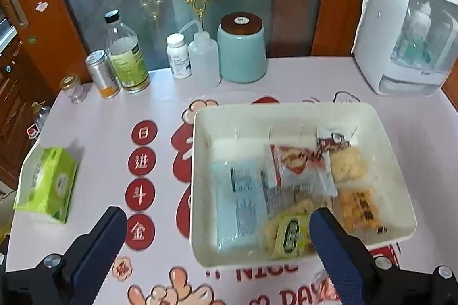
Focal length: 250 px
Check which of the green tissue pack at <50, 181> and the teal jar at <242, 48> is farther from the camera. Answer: teal jar
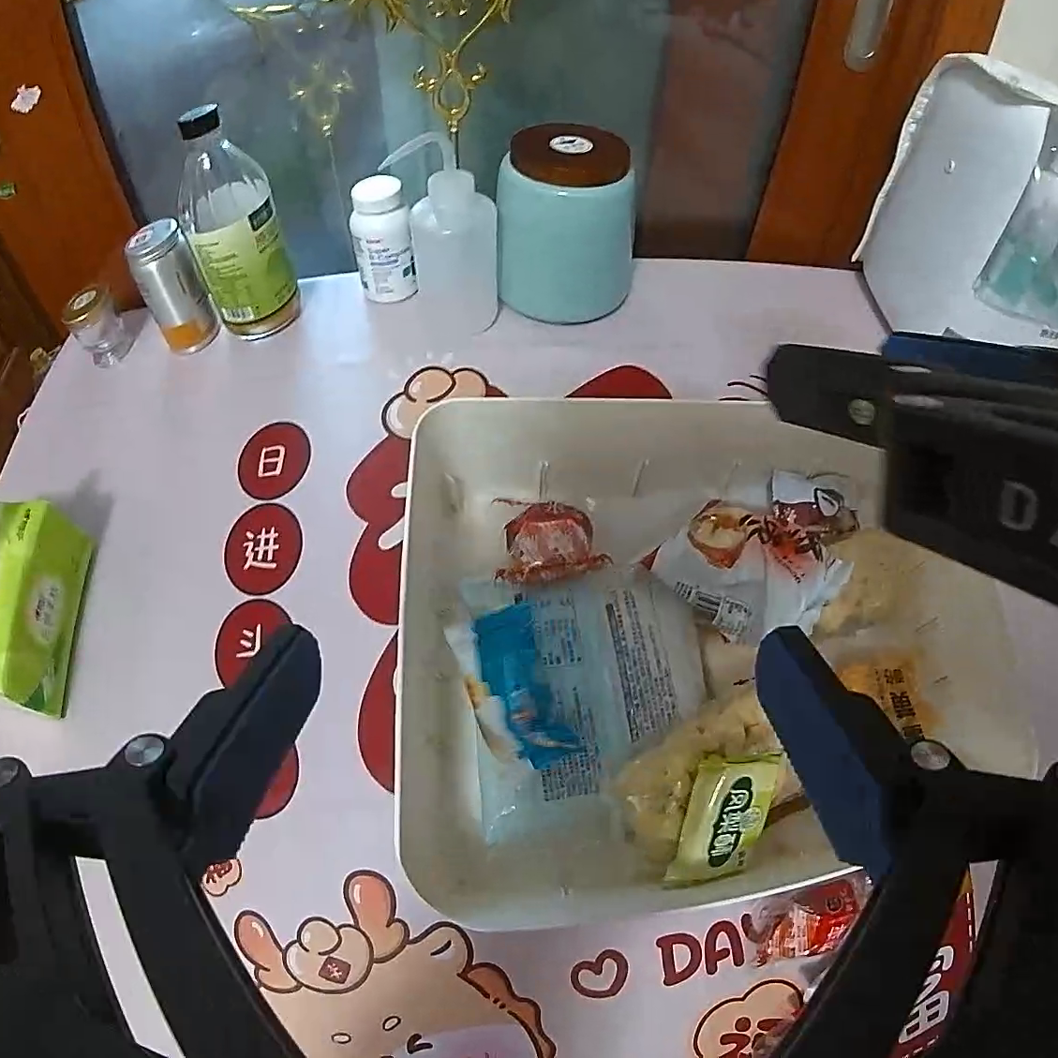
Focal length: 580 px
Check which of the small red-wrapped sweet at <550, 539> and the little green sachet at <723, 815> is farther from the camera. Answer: small red-wrapped sweet
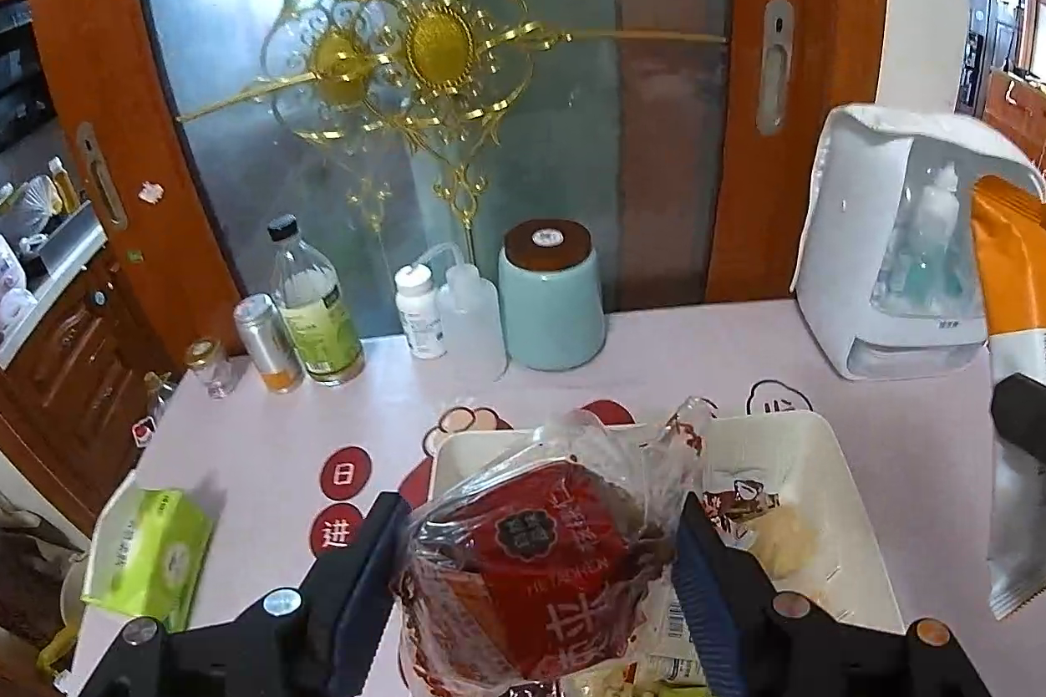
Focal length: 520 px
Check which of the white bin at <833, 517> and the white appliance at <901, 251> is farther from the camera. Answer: white appliance
